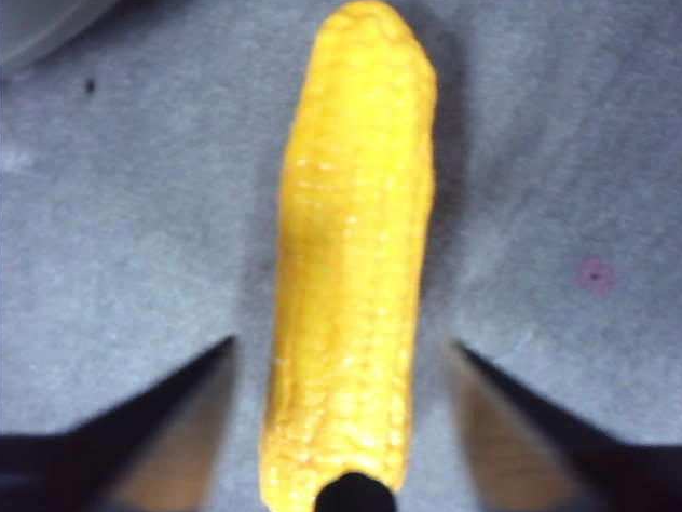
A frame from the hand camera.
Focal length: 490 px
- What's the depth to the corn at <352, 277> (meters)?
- 0.118 meters
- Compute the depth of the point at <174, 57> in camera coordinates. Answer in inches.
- 5.8 inches
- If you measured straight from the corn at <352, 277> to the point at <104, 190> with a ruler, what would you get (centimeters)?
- 9.3 centimeters
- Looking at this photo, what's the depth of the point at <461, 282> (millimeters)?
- 152 millimeters
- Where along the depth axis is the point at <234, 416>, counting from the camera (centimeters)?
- 16.8 centimeters
